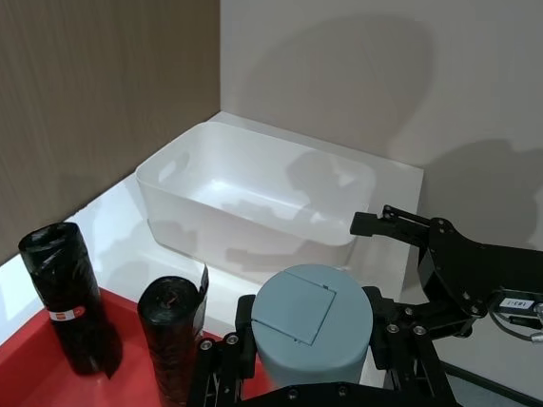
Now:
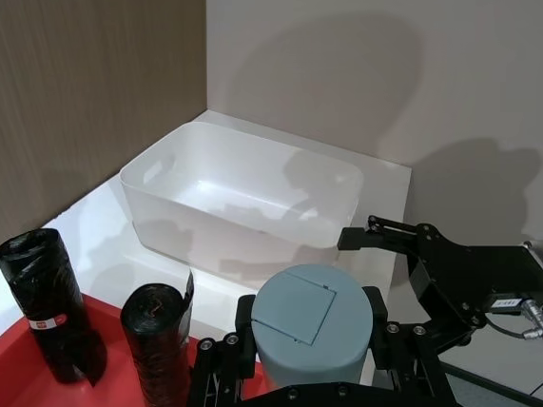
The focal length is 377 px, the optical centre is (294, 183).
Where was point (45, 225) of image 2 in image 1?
[65, 220]
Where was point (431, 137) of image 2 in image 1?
[443, 138]
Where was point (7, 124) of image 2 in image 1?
[28, 122]
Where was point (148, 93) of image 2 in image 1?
[163, 94]
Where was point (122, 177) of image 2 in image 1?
[138, 175]
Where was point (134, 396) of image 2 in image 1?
[149, 388]
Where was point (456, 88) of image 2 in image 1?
[469, 89]
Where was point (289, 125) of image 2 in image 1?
[301, 127]
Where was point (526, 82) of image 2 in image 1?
[540, 82]
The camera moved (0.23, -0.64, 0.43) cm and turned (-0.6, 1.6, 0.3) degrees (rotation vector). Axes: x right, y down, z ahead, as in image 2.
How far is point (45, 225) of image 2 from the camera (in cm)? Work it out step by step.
Same point in image 1: (65, 220)
Lens distortion: small
Without the rotation = (65, 220) rotated by (0.6, -1.6, -0.3) degrees = (51, 218)
Parallax in y = 218 − 225 = -7 px, too small to triangulate
Depth ≈ 54.7 cm
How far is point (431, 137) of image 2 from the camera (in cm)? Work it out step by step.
Same point in image 1: (443, 138)
Lens distortion: small
Without the rotation = (443, 138) rotated by (0.6, -1.6, -0.3) degrees = (431, 134)
Parallax in y = 134 − 137 = -3 px, too small to triangulate
Depth ≈ 73.5 cm
